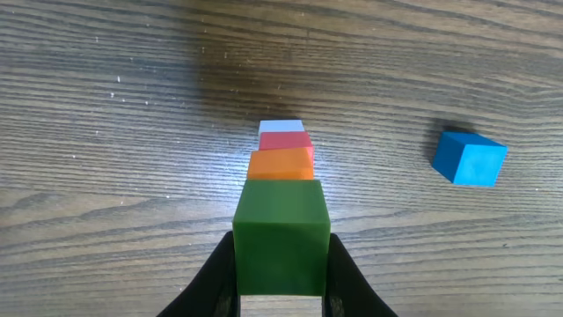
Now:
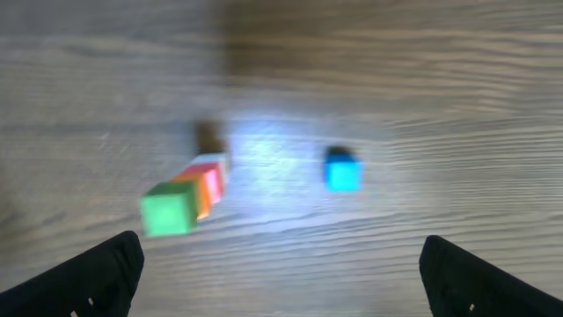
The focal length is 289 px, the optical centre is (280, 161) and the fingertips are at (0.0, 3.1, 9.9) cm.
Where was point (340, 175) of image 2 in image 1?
[474, 163]
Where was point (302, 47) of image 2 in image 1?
out of view
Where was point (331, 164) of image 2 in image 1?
[463, 146]
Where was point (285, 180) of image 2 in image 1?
[377, 164]
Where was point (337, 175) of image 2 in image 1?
[470, 163]
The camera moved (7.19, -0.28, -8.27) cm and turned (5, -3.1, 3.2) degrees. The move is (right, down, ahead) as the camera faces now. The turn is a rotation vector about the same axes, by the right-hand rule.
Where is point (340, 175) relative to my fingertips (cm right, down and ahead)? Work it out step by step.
In image 1: (474, 163)
Lens distortion: small
Without the rotation = (474, 163) rotated by (-5, 3.1, -3.2) degrees = (499, 177)
Disparity in x = 499 − 340 = 159 px
Pixels from centre = 499 − 280 = 219 px
Depth = (focal length × move right − pixels from centre × move ahead) ÷ disparity = (289 × 7.19 − 219 × (-8.27)) ÷ 159 = (2077.91 − (-1811.13)) ÷ 159 = 3889.04 ÷ 159 = 24.5 cm
Right of the camera = (x − centre x) × depth ÷ focal length = (340 − 280) × 24.5 ÷ 289 = 5.1 cm
Down from the camera = (y − centre y) × depth ÷ focal length = (175 − 161) × 24.5 ÷ 289 = 1.2 cm
From the fingertips = (right, down, depth) − fingertips = (5.1, 1.2, 24.5) − (0.0, 3.1, 9.9) = (5.1, -1.9, 14.6) cm
Between the fingers? no
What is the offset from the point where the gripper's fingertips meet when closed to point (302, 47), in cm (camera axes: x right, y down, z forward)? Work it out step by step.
In image 1: out of view, so can't triangulate
Depth ≈ 24.2 cm
Right of the camera = (x − centre x) × depth ÷ focal length = (302 − 280) × 24.2 ÷ 289 = 1.8 cm
Down from the camera = (y − centre y) × depth ÷ focal length = (47 − 161) × 24.2 ÷ 289 = -9.5 cm
From the fingertips = (right, down, depth) − fingertips = (1.8, -9.5, 24.2) − (0.0, 3.1, 9.9) = (1.8, -12.6, 14.3) cm
Between the fingers? no
